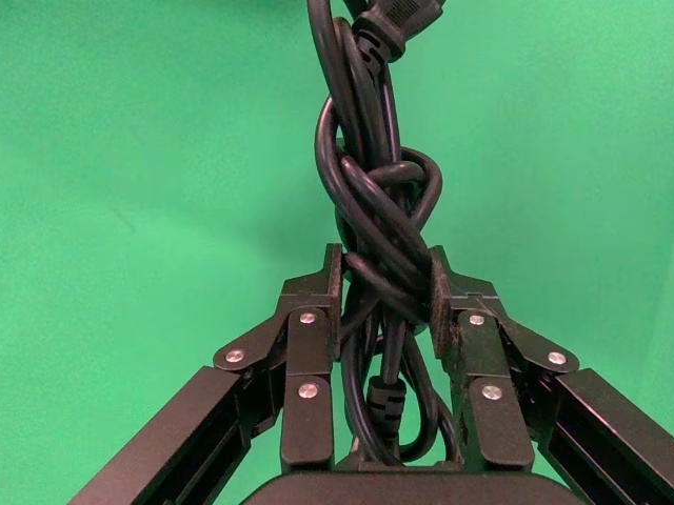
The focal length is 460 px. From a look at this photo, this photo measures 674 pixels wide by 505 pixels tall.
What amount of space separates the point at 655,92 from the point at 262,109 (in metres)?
0.28

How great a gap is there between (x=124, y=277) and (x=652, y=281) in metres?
0.36

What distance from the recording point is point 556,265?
0.32 meters

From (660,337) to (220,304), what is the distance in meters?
0.31

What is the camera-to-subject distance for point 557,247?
321 millimetres

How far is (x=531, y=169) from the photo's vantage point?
0.32 metres

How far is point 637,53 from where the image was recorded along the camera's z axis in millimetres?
317

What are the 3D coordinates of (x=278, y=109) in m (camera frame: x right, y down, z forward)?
(-0.037, -0.092, 0.298)

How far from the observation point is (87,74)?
0.30m

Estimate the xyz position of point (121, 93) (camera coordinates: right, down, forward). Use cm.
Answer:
(-13.7, -10.2, 29.8)

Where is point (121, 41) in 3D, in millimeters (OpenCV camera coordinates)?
(-138, -136, 301)

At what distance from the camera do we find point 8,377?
28.2cm

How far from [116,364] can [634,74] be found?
400mm

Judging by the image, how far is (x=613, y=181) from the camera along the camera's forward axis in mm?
322

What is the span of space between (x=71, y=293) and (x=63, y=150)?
8.9 centimetres

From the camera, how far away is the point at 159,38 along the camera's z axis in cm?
30.1

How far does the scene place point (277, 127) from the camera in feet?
0.97

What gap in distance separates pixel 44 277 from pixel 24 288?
0.045ft
